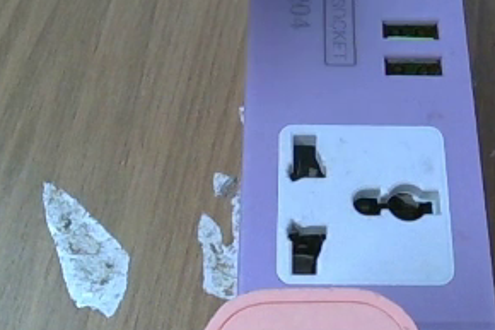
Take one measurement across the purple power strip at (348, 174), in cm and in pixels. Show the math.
True size ≈ 4.8 cm
Opposite edges: (242, 185), (480, 161)
Size in the image = √((480 − 242)² + (185 − 161)²) = 239 px
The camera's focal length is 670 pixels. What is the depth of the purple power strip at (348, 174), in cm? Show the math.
Distance = focal length × true size ÷ size in the image = 670 × 4.8 ÷ 239 = 13.5 cm
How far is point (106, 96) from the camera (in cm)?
17.4
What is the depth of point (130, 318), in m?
0.152
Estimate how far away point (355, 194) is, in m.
0.133
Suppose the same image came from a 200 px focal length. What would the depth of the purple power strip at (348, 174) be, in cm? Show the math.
Distance = focal length × true size ÷ size in the image = 200 × 4.8 ÷ 239 = 4.0 cm
